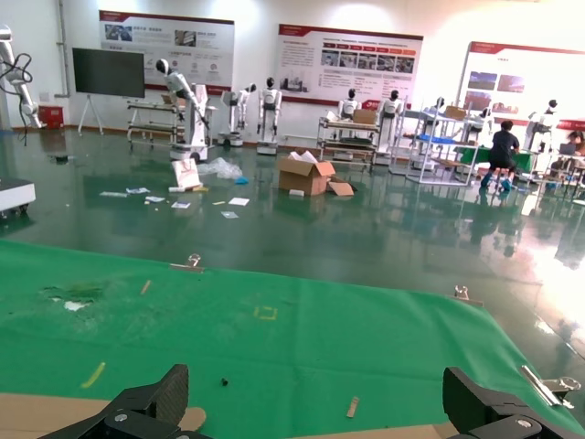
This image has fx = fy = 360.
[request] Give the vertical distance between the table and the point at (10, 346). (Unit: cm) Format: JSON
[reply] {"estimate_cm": 0.0}
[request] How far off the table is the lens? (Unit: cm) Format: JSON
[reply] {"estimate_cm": 36.4}
